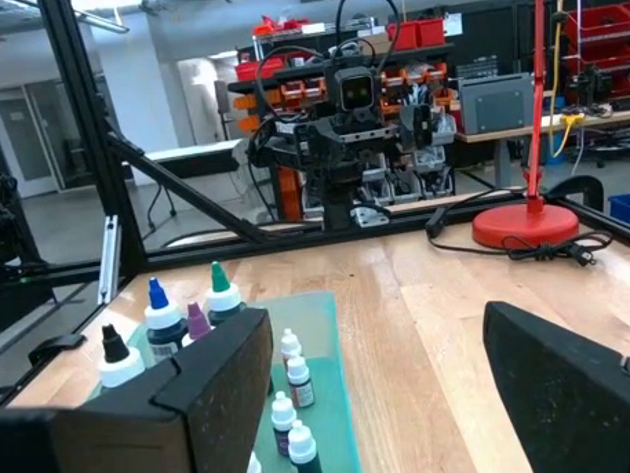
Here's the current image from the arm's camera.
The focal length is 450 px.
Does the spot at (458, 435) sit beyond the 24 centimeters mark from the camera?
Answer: yes
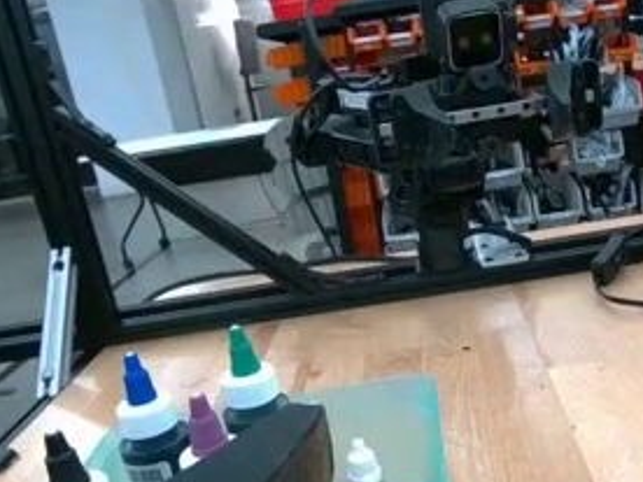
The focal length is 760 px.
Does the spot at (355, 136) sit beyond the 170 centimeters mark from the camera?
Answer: no
